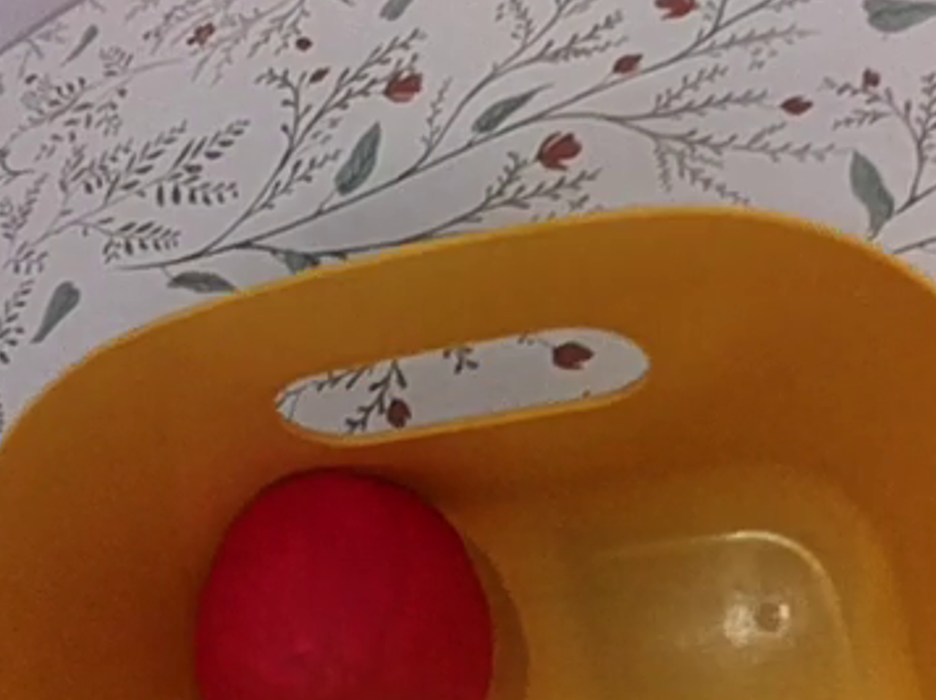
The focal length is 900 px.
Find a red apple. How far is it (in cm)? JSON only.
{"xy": [347, 646], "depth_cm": 18.3}
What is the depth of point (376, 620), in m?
0.186
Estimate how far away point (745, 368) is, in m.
0.180
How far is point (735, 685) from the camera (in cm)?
21.9
